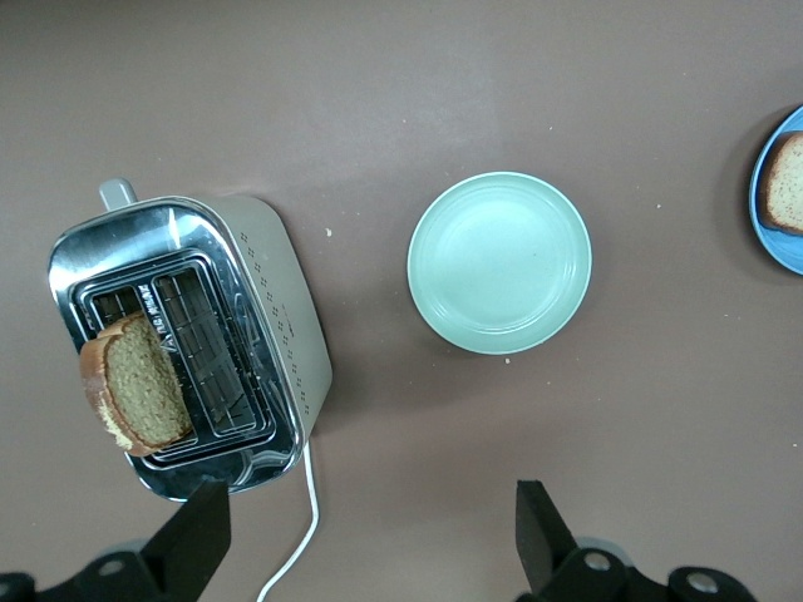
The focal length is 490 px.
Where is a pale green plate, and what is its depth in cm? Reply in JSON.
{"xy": [499, 250], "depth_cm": 53.9}
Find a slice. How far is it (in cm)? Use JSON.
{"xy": [132, 388], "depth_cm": 36.4}
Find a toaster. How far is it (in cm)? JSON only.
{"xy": [207, 264], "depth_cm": 36.4}
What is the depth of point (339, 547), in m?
0.633
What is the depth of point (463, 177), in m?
0.527
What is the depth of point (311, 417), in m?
0.443
